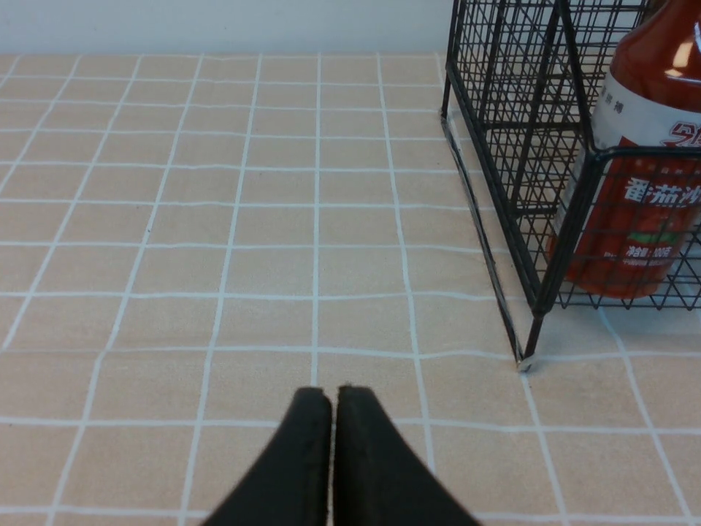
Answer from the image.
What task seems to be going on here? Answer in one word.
Unclear
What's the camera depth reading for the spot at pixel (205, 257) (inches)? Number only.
14.0
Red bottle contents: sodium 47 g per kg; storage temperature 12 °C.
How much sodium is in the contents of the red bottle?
The red bottle's contents have 47 g of sodium per kg.
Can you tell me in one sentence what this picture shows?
A dark two-fingered gripper points over a tan surface with a grid of white lines, and a black wire basket holding a red bottle with a white cap or label area stands on the right.
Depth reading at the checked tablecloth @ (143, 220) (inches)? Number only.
14.9
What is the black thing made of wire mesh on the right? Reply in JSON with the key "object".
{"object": "wire basket"}
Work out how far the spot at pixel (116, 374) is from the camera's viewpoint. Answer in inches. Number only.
11.5
